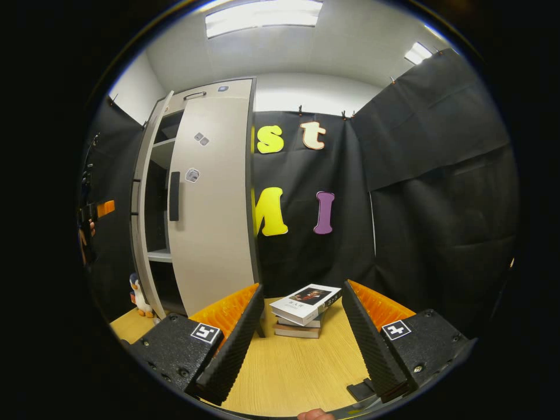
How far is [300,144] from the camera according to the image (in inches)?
42.54

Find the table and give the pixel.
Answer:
[297, 373]

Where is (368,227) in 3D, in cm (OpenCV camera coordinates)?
(59.3, 12.4, 108.3)

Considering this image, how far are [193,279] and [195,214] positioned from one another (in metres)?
0.21

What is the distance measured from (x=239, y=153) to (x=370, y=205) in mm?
973

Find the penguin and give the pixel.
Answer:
(139, 294)

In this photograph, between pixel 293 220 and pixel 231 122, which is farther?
pixel 293 220

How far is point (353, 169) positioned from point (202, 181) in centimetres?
100.0

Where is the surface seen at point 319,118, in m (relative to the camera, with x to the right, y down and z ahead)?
(0.271, -0.791, 1.129)

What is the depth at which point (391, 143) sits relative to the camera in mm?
826

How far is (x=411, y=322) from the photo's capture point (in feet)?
0.17

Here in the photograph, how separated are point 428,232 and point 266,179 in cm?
96.6

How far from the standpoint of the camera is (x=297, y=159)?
1.06 metres

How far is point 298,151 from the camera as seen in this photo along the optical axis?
1.07 metres

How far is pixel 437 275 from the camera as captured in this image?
545 millimetres

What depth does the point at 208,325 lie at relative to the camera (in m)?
0.07

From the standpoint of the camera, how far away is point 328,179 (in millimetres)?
1087

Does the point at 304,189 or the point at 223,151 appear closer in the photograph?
the point at 223,151
